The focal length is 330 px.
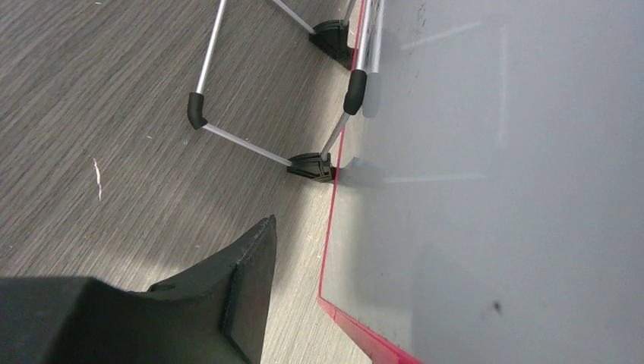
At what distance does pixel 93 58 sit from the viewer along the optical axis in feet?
0.67

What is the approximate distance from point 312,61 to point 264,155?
121 mm

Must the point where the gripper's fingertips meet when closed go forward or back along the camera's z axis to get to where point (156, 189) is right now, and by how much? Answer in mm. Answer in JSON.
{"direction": "forward", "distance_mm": 77}

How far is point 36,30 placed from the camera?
0.607 feet

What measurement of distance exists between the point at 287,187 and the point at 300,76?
0.11 m

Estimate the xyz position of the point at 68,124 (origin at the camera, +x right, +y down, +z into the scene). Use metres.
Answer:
(-0.151, -0.035, 0.193)

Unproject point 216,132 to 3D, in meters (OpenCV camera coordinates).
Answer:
(-0.083, -0.041, 0.260)

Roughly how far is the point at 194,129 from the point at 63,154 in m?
0.08

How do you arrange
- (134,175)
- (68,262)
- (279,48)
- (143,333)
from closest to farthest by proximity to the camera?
1. (143,333)
2. (68,262)
3. (134,175)
4. (279,48)

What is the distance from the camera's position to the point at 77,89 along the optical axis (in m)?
0.20

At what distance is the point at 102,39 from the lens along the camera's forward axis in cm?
20.8

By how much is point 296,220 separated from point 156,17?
19.8 cm

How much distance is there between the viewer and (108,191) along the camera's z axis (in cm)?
20.6

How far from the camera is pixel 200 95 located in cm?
24.9

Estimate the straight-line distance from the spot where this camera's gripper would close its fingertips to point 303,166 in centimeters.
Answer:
15.1

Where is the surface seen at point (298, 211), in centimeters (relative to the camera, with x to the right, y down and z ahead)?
(-2.2, 2.6, 31.6)

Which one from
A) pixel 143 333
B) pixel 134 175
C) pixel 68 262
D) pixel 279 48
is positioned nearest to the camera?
pixel 143 333

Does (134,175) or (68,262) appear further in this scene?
(134,175)

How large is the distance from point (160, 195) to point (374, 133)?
153mm

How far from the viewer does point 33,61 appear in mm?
183

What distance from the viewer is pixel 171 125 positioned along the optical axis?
0.23m

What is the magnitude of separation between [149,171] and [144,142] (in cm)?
1.9

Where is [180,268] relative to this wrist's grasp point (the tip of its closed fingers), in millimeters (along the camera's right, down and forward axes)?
(-99, 43, 85)

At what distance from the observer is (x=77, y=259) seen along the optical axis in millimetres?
193

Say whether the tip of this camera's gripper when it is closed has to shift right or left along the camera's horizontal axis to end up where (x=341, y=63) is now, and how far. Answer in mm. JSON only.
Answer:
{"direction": "right", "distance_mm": 24}

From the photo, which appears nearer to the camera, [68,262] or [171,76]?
[68,262]

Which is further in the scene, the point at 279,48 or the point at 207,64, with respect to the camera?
the point at 279,48
